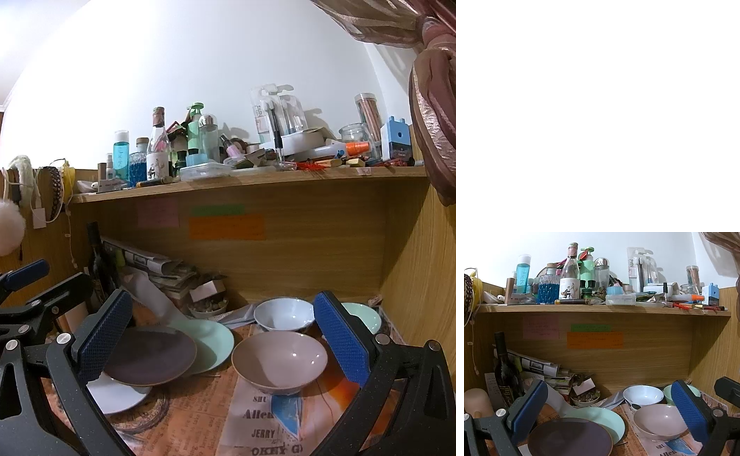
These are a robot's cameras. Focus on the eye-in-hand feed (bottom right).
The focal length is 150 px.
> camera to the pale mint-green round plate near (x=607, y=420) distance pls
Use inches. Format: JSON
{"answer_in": 16.4}
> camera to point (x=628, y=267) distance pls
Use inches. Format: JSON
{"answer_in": 18.0}
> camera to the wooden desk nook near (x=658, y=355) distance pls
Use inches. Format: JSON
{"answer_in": 22.4}
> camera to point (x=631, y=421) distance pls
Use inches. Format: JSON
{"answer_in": 16.2}
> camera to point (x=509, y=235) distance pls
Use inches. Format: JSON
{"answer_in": 16.9}
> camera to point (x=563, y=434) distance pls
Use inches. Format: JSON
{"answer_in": 13.0}
